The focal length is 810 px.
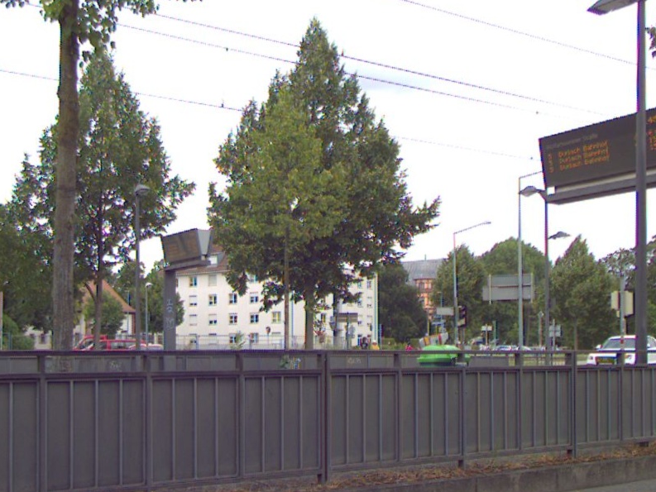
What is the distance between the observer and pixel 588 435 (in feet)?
25.7

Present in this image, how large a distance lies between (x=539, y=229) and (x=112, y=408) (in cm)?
2404

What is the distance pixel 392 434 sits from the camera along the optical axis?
249 inches

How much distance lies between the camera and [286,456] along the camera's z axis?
5.67 metres

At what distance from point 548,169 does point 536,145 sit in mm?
343

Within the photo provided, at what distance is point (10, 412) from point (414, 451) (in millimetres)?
3218

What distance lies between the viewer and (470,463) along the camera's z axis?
6865 millimetres

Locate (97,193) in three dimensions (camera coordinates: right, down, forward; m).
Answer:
(-8.46, -1.85, 29.21)

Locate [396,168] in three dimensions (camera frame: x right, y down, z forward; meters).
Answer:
(3.04, -3.40, 39.12)

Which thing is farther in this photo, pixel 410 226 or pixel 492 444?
pixel 410 226

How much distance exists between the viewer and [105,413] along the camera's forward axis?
4.86 metres

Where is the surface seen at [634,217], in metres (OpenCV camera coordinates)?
(3.03, -0.25, 8.76)

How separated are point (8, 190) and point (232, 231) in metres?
9.09

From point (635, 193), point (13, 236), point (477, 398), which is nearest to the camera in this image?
point (477, 398)

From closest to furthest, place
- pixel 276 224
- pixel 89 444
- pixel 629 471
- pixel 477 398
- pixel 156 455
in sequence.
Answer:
pixel 89 444 < pixel 156 455 < pixel 477 398 < pixel 629 471 < pixel 276 224

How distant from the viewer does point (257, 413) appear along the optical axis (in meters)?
5.58

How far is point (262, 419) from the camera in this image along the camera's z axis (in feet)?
18.3

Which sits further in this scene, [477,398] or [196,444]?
[477,398]

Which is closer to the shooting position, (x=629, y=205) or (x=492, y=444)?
(x=492, y=444)

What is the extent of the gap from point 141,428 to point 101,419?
0.28 meters

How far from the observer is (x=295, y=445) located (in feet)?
19.1

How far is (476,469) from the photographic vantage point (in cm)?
670

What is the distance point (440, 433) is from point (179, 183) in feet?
80.9
